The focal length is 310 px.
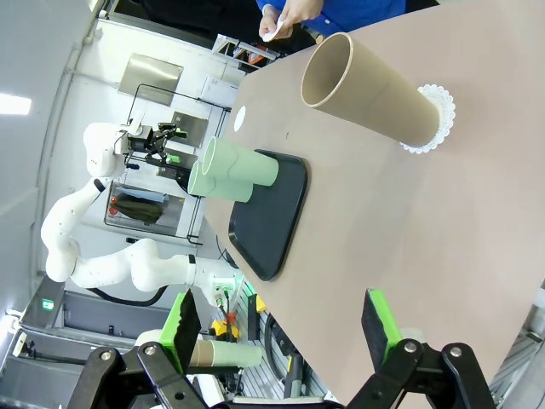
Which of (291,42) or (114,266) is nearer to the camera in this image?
(114,266)

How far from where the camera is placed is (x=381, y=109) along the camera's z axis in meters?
0.293

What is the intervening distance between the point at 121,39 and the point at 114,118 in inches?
45.80

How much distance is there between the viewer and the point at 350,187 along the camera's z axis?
0.467 metres

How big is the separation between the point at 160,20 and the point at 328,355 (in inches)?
108.25

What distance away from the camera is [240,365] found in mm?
847

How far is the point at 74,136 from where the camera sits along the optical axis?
11.476 feet

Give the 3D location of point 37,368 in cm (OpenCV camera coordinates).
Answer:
(-256.2, 167.1, 228.8)

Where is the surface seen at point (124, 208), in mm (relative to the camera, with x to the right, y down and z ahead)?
(-2097, -58, 3924)

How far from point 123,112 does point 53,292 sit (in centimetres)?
279.7

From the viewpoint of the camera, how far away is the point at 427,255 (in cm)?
31.8

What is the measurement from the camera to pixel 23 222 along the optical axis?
290.0 centimetres

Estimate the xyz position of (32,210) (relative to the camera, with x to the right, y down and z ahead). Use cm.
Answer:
(-318.6, -3.3, 315.4)

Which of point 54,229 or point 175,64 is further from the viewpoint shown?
point 175,64

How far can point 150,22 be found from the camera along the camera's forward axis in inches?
141.43

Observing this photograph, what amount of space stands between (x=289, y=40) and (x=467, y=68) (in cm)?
240.7

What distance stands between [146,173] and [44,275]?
2278mm

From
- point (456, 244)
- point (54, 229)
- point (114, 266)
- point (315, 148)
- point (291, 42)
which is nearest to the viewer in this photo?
point (456, 244)

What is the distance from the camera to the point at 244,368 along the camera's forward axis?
0.942 m

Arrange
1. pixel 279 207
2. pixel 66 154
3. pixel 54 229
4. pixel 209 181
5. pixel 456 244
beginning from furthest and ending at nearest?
pixel 66 154, pixel 54 229, pixel 209 181, pixel 279 207, pixel 456 244

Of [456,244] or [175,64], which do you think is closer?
[456,244]

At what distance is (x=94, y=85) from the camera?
11.385 feet

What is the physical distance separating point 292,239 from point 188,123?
4.015 metres
